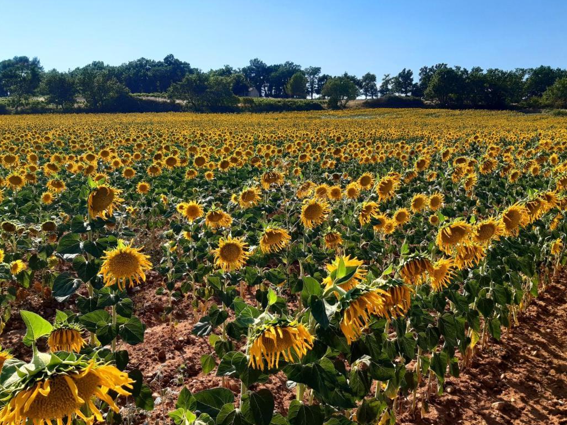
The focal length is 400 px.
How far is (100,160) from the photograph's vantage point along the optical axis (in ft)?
38.8

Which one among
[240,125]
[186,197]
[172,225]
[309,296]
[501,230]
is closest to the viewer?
[309,296]

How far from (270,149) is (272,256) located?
7.96 meters

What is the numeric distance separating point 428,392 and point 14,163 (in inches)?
431

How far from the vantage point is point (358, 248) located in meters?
5.10

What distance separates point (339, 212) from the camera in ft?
19.9

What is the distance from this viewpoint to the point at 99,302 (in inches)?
101

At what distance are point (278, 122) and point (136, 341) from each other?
38626mm

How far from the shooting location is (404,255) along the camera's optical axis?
237 centimetres

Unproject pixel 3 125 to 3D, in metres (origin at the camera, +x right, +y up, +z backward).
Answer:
(-22.53, 7.00, -32.79)

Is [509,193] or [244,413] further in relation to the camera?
[509,193]

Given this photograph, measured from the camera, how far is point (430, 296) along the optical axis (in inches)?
126

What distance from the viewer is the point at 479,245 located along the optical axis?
3.31 m

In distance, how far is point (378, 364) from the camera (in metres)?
2.22

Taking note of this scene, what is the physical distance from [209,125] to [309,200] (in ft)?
108

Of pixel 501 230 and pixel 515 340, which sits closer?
pixel 501 230

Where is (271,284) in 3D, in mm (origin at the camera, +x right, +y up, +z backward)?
(-147, -912, -5063)

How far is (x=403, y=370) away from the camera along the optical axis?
2.92m

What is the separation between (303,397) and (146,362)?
2643mm

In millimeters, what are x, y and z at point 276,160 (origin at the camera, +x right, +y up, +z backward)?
(-178, 1391, -10681)

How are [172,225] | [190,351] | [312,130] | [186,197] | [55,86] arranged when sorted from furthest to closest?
[55,86], [312,130], [186,197], [172,225], [190,351]

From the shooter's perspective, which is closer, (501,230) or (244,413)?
(244,413)

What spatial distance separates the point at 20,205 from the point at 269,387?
5.77 meters
